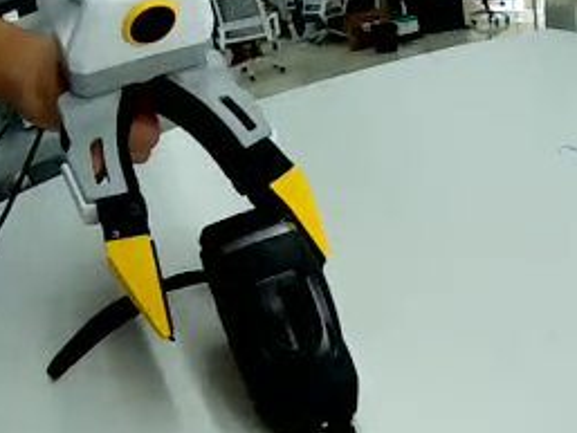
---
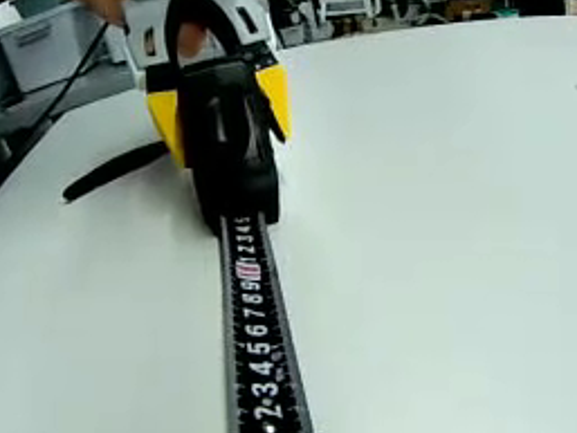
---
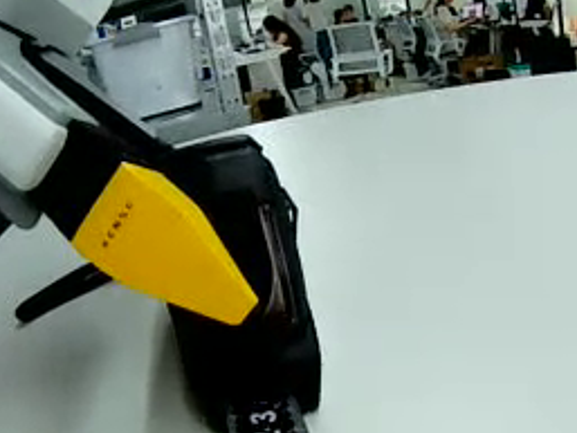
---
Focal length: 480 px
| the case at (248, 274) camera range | 14 cm |
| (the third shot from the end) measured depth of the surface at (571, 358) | 19 cm |
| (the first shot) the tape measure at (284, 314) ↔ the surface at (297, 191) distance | 8 cm |
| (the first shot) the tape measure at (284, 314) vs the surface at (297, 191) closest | the tape measure at (284, 314) |
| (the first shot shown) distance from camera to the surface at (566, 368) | 19 cm |
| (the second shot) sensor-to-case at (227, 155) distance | 23 cm |
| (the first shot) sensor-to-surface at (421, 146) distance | 44 cm |
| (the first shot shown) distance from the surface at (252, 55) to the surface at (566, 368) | 474 cm |
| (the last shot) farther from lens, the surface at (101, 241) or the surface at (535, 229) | the surface at (535, 229) |
